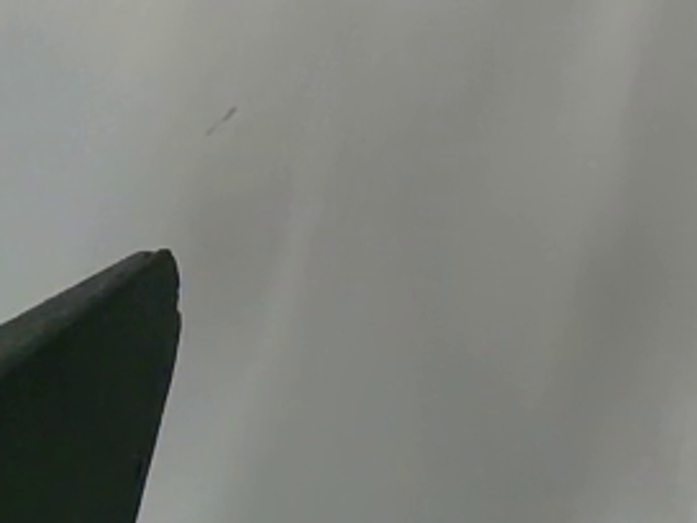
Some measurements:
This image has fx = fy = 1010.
- how far away is point (390, 334) from the camera in this shot
In centimeters, please.
- approx. 25.6 centimetres
- distance point (682, 203) and point (490, 193)
In centimeters, please.
- approx. 4.9 centimetres
- Point (447, 98) to point (641, 8), how far in centimeters?
- approx. 5.8 centimetres
- For this image, determine the depth of point (490, 193). In centimeters, please.
- approx. 25.7 centimetres
- how far apart point (390, 334) and point (526, 265)
In centimeters, please.
- approx. 3.8 centimetres
